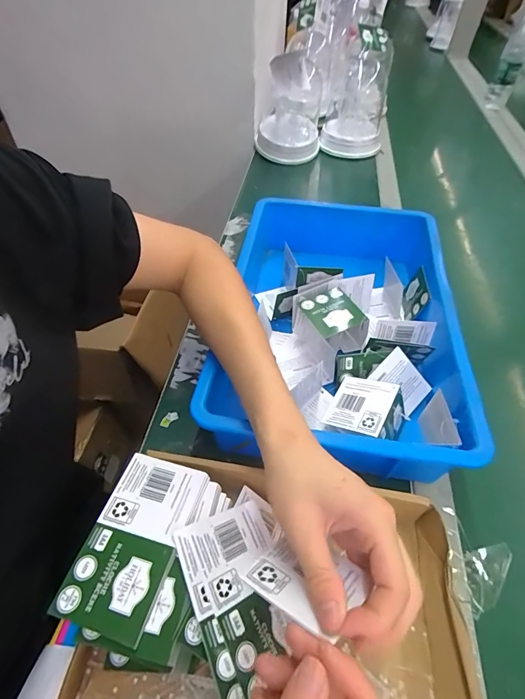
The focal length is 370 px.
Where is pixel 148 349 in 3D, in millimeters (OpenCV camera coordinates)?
(-277, -1, 906)

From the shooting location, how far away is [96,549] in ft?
0.946

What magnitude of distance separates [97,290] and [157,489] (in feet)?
0.570

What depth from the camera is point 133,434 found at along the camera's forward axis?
46.85 inches

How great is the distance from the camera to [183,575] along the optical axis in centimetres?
28.1

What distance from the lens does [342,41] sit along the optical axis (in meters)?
1.117

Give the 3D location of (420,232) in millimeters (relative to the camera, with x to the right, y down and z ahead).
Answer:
(243, -180, 572)

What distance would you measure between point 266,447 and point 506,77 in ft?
4.464

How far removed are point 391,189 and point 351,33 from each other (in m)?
0.519

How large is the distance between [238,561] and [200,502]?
56 millimetres

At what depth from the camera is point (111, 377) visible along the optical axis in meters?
0.892

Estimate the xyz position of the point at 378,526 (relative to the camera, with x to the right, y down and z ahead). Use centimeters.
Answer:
(7.0, 10.7, 22.4)

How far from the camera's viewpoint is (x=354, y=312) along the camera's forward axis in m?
0.457

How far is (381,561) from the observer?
21.8cm

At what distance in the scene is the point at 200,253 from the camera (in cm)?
39.1

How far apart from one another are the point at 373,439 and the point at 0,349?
0.980 feet

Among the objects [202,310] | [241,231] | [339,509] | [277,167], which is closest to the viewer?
[339,509]

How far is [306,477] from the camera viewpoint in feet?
0.807

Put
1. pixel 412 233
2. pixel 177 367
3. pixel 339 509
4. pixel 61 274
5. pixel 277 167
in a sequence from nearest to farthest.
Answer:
pixel 339 509
pixel 61 274
pixel 177 367
pixel 412 233
pixel 277 167

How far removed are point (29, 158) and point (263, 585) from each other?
12.65 inches

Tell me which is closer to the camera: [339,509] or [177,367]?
[339,509]

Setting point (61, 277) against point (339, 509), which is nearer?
point (339, 509)

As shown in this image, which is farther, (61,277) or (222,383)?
(222,383)
